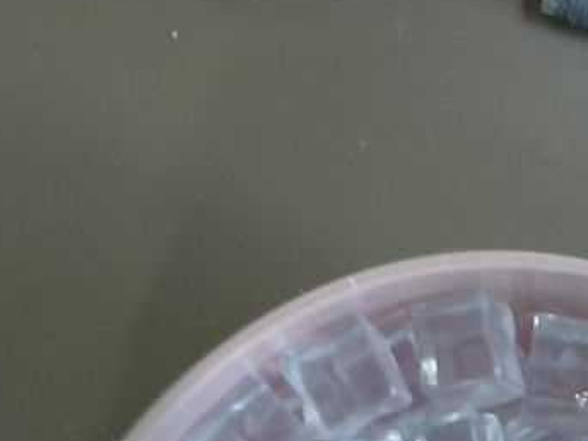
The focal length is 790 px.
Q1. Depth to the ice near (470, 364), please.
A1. Maybe 19.3 cm.

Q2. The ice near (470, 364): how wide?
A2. 2.4 cm

